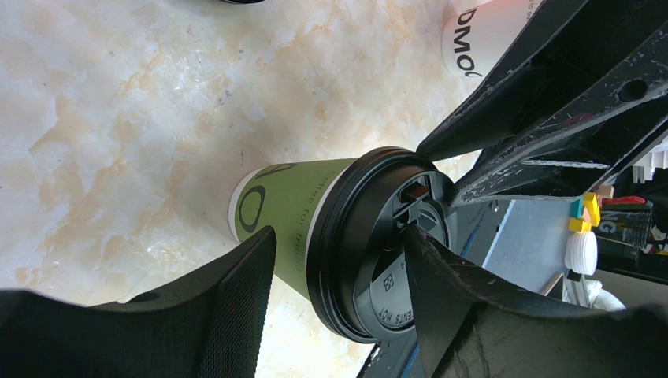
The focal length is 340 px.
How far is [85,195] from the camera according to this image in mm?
167

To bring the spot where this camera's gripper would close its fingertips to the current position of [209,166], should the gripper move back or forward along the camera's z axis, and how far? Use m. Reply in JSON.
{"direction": "forward", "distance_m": 0.058}

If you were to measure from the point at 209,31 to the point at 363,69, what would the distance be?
12.9cm

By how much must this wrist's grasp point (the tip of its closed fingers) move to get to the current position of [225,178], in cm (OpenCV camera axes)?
(-7.2, -2.6, 6.5)

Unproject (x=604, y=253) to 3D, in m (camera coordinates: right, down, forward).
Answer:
(3.008, 0.737, 3.819)

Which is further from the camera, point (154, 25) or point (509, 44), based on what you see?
point (509, 44)

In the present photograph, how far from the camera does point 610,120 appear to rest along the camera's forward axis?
0.16 metres

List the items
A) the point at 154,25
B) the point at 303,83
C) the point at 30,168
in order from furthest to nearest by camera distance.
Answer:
the point at 303,83
the point at 154,25
the point at 30,168

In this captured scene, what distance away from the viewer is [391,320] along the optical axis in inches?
5.77

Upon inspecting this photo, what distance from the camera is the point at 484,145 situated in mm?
190

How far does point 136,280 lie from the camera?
18.7cm

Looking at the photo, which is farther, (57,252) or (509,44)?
(509,44)

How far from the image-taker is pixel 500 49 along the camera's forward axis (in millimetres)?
310

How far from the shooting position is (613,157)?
160 millimetres

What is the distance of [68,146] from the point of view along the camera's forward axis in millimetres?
160

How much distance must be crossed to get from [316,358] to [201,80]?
9.15 inches

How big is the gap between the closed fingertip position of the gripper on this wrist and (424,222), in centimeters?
3.8

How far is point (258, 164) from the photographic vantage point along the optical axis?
0.23 meters

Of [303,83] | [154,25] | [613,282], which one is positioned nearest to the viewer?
[154,25]

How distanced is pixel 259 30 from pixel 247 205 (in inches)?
4.52

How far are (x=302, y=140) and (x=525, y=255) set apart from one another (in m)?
0.50

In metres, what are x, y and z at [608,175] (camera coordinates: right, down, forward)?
(0.136, -0.007, 0.171)

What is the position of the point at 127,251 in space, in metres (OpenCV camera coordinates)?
(-0.115, 0.034, 0.182)

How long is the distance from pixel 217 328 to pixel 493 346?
0.06m

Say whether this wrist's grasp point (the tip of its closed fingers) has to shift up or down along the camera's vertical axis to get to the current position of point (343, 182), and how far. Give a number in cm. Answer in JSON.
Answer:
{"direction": "up", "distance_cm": 2.2}

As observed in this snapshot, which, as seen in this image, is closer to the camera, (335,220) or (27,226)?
(335,220)

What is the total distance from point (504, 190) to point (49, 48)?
223 mm
